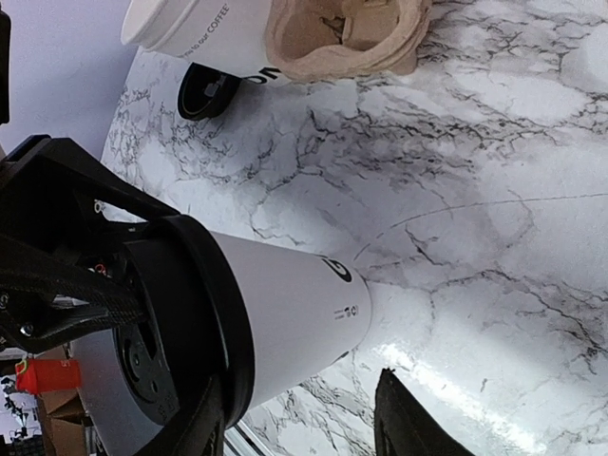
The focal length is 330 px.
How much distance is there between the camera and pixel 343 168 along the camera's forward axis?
205 mm

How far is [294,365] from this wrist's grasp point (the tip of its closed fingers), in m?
0.022

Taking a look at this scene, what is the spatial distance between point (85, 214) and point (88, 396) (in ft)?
2.362

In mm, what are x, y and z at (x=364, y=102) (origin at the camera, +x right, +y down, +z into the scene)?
(44, -79, 199)

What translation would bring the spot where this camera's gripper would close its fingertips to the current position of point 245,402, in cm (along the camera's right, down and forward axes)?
(-1.8, 0.7, 0.3)

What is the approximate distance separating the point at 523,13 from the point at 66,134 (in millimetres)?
741

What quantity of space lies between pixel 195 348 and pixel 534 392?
15.6 cm

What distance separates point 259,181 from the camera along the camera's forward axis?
254 mm

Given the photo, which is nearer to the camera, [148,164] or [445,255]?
[445,255]

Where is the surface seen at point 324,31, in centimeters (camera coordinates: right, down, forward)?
(1.9, -12.8, 19.1)

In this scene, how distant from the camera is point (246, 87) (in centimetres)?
28.0

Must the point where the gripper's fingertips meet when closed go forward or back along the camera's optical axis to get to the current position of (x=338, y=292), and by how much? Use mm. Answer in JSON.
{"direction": "forward", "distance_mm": 61}

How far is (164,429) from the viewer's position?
0.062 meters

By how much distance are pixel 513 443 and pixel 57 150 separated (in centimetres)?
26.7

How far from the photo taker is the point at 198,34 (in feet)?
0.549

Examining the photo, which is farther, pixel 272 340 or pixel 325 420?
pixel 325 420

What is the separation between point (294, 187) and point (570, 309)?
7.32 inches

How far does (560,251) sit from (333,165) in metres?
0.144

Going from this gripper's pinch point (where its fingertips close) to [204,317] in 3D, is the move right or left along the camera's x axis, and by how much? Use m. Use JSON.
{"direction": "left", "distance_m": 0.028}

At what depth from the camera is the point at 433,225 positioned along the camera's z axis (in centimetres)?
16.4

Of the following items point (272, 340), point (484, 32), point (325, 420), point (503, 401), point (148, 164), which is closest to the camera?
point (272, 340)

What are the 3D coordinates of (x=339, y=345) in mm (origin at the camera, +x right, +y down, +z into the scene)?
(21, 58, 150)

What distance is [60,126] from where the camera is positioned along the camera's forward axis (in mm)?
532

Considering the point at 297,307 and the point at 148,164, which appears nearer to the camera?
the point at 297,307

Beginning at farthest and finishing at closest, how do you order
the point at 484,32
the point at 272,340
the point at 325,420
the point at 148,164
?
the point at 148,164, the point at 325,420, the point at 484,32, the point at 272,340

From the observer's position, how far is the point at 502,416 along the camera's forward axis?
0.124 meters

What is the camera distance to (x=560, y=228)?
0.120m
